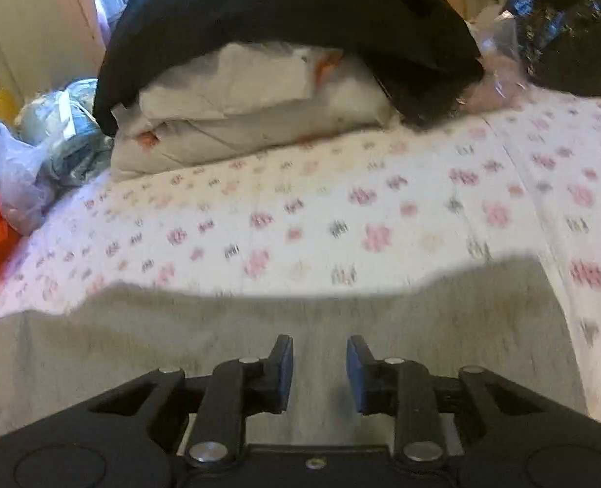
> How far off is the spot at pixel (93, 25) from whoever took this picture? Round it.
0.95 m.
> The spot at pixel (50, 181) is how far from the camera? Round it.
0.70 m.
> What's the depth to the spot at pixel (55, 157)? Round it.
0.69 m.
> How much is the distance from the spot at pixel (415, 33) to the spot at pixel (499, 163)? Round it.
0.23 m.
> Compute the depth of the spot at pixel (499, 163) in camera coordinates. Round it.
0.33 m.
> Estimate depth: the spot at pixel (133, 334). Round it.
0.28 m.
